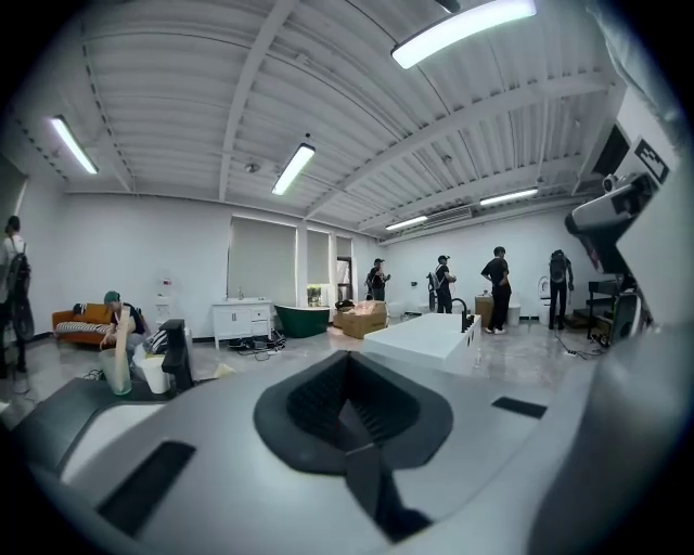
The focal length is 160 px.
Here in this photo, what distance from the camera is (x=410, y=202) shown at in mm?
3504

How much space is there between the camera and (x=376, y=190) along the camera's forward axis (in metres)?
3.045

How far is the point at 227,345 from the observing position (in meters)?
2.375

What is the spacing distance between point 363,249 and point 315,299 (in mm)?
2257

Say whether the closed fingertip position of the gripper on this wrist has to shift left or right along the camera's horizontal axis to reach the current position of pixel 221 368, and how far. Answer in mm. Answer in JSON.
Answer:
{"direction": "left", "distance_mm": 374}

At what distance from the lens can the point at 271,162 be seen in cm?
205.4

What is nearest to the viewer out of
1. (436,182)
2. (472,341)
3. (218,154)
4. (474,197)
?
(472,341)

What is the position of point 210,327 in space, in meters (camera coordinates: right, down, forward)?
(-2.573, 1.014, 2.472)

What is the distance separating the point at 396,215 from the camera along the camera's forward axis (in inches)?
149.83

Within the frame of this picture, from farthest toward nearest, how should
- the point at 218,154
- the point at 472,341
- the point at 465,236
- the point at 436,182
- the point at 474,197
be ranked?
the point at 465,236 → the point at 474,197 → the point at 436,182 → the point at 218,154 → the point at 472,341

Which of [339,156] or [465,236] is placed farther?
[465,236]

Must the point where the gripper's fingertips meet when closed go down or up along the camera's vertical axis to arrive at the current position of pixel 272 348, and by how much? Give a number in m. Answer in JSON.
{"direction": "down", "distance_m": 1.172}

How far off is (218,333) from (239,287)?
1.025 m

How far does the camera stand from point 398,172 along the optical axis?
2480mm

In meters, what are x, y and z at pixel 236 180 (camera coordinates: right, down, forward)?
(-1.940, -1.656, 2.316)

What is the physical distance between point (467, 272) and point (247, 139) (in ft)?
17.193

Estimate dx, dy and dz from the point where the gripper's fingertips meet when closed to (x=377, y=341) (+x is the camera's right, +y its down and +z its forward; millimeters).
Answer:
(235, 486, 1121)

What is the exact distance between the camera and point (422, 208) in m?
3.313

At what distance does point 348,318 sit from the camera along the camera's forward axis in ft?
10.566

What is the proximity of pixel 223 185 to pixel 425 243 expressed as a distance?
5078mm

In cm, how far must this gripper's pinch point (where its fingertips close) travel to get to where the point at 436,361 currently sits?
102.3

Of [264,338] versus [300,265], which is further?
[300,265]

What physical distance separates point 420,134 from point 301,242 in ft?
10.830

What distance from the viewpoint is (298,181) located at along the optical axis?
2667 mm

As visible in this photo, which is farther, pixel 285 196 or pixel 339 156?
pixel 285 196

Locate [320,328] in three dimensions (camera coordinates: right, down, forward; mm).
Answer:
(-580, 1184, 3399)

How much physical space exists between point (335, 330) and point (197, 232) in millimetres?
3548
